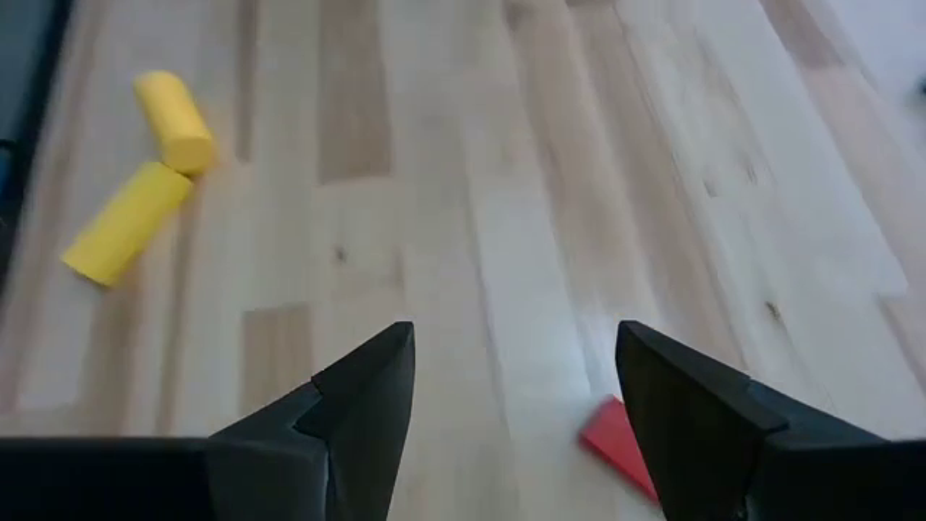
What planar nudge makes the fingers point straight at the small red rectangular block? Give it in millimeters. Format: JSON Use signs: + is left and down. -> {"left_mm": -52, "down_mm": 91}
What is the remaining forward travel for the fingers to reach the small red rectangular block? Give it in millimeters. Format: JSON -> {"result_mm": 72}
